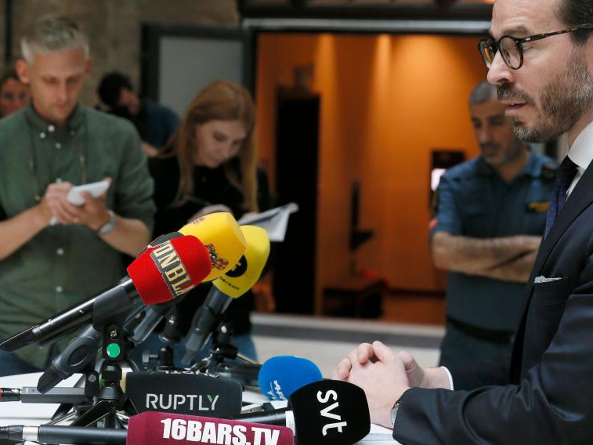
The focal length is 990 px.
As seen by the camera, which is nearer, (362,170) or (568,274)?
(568,274)

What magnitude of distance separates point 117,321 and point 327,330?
19.3 feet

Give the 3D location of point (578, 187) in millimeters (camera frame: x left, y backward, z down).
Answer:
(-429, -1503, -53)

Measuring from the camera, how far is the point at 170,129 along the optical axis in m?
6.63

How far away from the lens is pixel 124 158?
305cm

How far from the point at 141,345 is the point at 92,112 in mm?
874

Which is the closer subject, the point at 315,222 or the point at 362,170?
the point at 315,222

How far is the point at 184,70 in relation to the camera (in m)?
8.56

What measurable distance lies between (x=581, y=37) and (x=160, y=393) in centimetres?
90

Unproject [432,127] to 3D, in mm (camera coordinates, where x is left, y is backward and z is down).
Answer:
(-1827, -13326, -1283)

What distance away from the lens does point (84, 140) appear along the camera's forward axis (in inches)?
118

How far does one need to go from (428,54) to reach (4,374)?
36.9ft

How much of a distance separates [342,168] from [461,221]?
9597 mm

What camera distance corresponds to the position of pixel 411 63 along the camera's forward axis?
13483mm

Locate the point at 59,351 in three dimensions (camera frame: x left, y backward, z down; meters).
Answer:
(0.53, -2.22, 0.29)

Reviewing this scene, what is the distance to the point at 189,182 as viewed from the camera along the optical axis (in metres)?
3.26

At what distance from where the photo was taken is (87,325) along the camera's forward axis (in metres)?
1.72

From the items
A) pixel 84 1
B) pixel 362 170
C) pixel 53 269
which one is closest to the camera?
pixel 53 269

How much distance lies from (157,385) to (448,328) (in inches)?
70.3

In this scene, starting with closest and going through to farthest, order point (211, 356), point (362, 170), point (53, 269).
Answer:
point (211, 356) < point (53, 269) < point (362, 170)

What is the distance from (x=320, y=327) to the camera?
24.8 feet

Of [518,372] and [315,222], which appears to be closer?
[518,372]

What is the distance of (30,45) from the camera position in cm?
287
